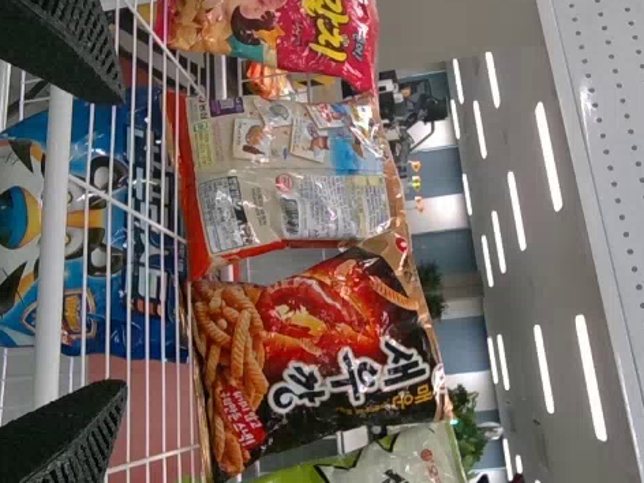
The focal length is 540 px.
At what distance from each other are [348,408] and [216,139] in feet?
0.811

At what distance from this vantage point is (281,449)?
425mm

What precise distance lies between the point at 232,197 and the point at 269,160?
0.148 ft

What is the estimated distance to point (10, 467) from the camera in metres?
0.104

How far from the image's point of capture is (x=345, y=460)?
1.460ft

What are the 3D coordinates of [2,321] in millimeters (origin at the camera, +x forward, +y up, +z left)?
(454, -67, 266)

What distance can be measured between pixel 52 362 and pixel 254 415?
0.601 feet

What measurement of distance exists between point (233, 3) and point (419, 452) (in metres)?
0.426

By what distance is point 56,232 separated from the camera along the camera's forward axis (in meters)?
0.289

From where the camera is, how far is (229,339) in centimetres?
43.1

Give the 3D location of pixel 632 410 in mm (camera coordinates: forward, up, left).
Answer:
(429, -139, -255)

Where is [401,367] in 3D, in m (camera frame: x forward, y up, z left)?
(0.442, -0.104, -0.066)

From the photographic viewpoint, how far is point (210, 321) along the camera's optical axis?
1.441 feet

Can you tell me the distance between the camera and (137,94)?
20.84 inches

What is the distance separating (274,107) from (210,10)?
10.2cm

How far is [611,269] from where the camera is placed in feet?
1.514

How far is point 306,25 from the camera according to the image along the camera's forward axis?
52.2 centimetres

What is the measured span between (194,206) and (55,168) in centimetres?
15.3
